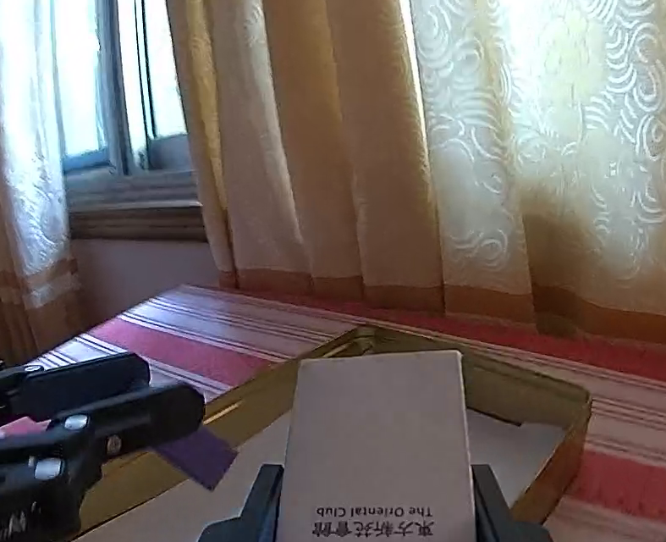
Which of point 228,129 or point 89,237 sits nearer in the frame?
point 228,129

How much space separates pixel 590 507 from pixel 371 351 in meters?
0.213

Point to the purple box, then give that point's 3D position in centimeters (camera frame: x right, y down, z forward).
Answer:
(206, 458), at (-4.8, 6.8, 17.9)

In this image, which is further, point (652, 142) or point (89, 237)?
point (89, 237)

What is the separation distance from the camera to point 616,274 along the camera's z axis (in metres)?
0.415

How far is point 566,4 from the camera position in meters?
0.372

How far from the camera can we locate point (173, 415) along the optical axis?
16.0cm

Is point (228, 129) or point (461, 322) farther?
point (228, 129)

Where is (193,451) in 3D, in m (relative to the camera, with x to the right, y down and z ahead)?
(-0.051, 0.063, 0.174)

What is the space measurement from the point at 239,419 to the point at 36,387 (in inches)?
7.43

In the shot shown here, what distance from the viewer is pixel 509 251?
1.500ft

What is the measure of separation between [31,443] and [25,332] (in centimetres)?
95.2

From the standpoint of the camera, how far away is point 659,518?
232 millimetres

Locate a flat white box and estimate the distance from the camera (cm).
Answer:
(379, 465), 10.2 cm

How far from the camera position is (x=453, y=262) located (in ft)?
1.631

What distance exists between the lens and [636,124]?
353 mm

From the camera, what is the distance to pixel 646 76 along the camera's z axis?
0.332 metres

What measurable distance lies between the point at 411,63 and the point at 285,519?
44.2 centimetres

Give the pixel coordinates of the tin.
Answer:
(569,431)

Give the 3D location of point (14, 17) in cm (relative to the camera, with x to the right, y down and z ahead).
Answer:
(-58.8, -48.8, 74.7)
